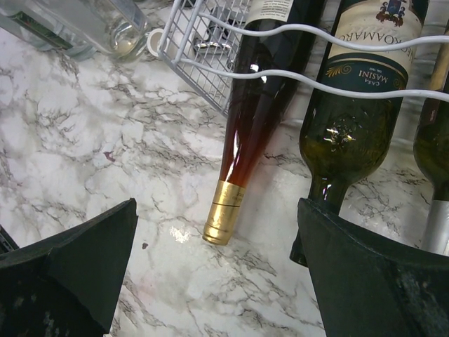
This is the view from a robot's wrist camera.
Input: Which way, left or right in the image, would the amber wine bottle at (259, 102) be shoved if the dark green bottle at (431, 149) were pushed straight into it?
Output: left
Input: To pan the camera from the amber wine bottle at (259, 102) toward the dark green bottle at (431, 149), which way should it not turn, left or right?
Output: left
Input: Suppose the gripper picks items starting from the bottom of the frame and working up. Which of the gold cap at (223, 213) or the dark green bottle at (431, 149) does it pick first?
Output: the gold cap
